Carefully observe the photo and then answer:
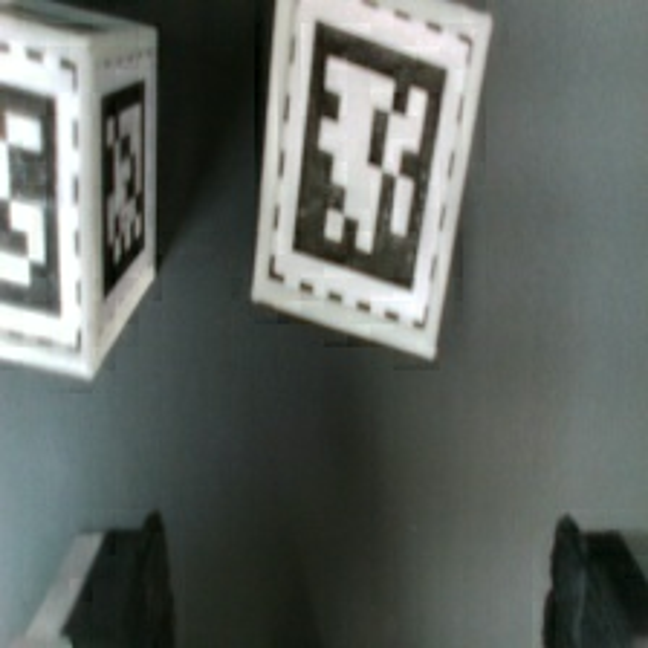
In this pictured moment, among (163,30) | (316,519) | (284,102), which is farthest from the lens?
(316,519)

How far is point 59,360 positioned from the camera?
7.7 cm

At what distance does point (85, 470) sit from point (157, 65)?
0.060 m

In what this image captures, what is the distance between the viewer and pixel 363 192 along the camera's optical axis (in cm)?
7.2

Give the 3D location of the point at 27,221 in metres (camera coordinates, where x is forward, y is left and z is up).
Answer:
(0.073, 0.048, 0.009)

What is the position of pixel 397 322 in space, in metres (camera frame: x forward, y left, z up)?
(0.076, -0.011, 0.000)

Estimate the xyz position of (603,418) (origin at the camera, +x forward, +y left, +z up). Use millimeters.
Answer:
(115, -69, -14)

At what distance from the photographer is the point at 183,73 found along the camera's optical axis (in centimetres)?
9.7

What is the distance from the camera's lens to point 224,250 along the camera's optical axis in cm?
10.5

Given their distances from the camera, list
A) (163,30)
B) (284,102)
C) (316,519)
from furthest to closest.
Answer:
(316,519), (163,30), (284,102)

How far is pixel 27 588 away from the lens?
0.121 m

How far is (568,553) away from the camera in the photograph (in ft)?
0.254

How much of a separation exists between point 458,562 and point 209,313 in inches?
2.93

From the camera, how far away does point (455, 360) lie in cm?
11.1

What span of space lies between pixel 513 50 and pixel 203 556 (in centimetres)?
10.1

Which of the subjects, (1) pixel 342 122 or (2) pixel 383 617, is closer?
(1) pixel 342 122

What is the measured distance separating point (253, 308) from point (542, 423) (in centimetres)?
7.4

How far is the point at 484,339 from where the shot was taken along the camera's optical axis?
0.362 ft

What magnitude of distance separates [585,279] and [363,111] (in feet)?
0.223

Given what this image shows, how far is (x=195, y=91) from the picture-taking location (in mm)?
98

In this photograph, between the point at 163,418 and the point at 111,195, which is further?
the point at 163,418

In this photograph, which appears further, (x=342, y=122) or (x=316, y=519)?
(x=316, y=519)

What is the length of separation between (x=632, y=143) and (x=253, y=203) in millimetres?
85
